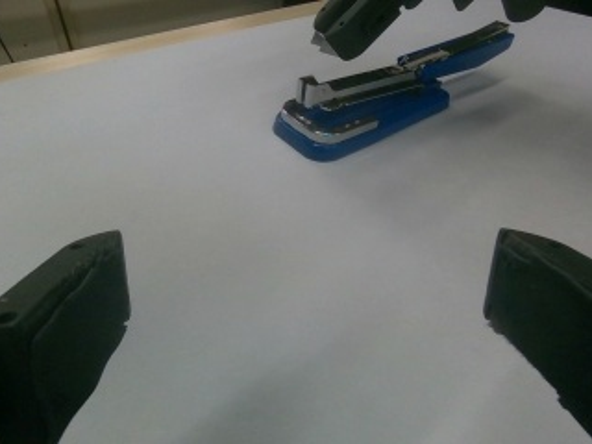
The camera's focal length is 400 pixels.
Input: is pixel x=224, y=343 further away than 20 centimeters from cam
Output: No.
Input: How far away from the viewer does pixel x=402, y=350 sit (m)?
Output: About 0.162 meters.
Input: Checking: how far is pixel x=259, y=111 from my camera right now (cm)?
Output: About 29.5 centimeters.
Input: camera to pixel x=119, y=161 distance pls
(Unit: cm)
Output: About 24.1 centimeters.
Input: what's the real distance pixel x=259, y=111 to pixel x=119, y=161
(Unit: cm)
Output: About 10.8 centimeters.
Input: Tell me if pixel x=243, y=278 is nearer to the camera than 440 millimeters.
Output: Yes.
